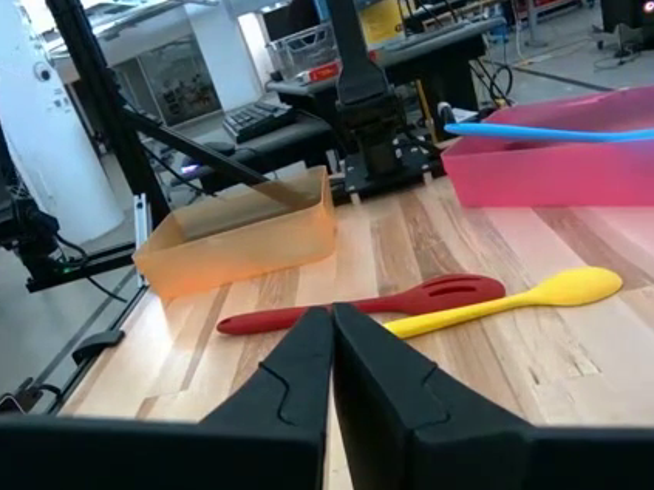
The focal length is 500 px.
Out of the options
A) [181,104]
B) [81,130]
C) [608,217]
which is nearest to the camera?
[608,217]

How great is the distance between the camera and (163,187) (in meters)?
0.794

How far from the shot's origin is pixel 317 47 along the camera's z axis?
1.472 m

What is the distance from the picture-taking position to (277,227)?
600 mm

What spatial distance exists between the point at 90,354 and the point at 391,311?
0.358 metres

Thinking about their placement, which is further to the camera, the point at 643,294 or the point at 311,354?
the point at 643,294

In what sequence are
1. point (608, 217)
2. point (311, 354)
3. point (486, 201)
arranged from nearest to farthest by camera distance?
1. point (311, 354)
2. point (608, 217)
3. point (486, 201)

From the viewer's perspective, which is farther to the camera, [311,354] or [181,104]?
[181,104]

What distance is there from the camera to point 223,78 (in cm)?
501.4

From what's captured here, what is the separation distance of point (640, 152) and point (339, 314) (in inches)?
19.06

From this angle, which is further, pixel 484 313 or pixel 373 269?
pixel 373 269

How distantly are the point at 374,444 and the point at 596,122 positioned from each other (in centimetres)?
69.1

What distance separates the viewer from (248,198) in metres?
0.771

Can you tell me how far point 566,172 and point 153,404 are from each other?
0.462 m

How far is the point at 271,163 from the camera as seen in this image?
1080 mm

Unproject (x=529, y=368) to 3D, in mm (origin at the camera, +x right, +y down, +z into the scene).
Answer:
(135, 83, 350)

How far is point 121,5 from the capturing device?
185.30 inches

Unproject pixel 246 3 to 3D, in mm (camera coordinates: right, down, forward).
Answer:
(-816, -2425, 4919)

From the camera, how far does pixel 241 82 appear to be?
16.601ft

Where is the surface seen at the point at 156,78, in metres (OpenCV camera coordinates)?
(-1.733, -1.695, 4.906)

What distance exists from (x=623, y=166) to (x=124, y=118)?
64.2cm

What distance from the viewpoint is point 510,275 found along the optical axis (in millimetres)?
462

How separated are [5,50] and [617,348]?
197.03 inches
